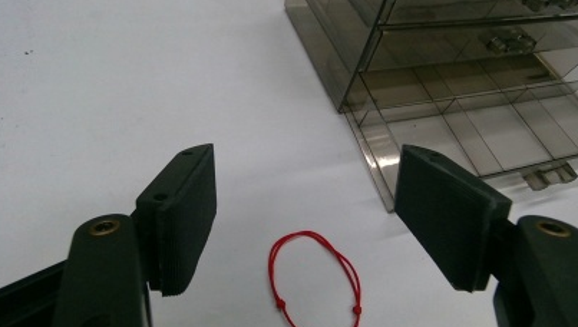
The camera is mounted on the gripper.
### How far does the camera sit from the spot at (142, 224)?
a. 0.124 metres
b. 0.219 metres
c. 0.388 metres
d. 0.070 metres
d.

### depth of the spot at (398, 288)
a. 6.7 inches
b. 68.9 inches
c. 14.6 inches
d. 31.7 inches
a.

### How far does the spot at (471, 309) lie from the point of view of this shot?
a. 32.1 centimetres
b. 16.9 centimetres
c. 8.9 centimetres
b.

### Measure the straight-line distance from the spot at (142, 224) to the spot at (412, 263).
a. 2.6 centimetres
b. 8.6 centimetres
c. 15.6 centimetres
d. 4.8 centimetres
c.

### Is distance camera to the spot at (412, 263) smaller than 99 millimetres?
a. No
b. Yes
a.

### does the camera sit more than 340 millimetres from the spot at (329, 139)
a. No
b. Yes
a.

